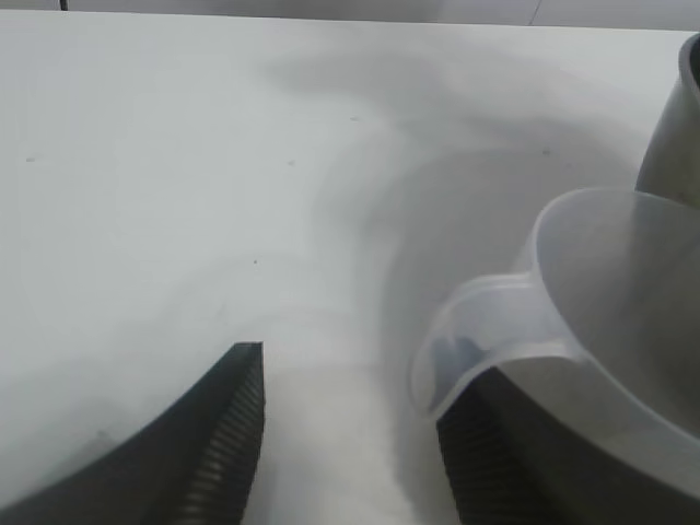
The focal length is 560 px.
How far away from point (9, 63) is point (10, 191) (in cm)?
8.2

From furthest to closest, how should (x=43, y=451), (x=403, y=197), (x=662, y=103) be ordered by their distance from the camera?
1. (x=662, y=103)
2. (x=403, y=197)
3. (x=43, y=451)

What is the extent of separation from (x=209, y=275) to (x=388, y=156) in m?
0.110

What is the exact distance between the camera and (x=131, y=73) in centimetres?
25.5

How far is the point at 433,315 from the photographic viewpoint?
7.74 inches

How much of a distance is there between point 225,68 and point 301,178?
3.41 inches

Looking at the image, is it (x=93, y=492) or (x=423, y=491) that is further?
(x=423, y=491)

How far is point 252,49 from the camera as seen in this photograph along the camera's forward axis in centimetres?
29.8

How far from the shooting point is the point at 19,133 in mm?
210

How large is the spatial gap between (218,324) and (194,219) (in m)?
0.047

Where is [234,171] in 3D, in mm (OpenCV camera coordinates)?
(-49, -30, 225)

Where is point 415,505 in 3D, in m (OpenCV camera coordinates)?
(0.015, 0.067, 0.148)

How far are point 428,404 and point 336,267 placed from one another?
0.194 ft

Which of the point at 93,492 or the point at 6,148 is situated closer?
the point at 93,492

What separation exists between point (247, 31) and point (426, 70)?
104 mm

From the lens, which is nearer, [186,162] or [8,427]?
[8,427]

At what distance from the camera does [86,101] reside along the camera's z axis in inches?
9.17

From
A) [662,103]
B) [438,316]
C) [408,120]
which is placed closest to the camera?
[438,316]

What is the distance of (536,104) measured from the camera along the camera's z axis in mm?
336

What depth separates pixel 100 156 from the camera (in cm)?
21.2

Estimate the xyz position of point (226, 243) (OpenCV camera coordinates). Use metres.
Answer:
(-0.045, -0.001, 0.197)

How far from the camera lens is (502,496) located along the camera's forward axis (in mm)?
82

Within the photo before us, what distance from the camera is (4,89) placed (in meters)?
0.226
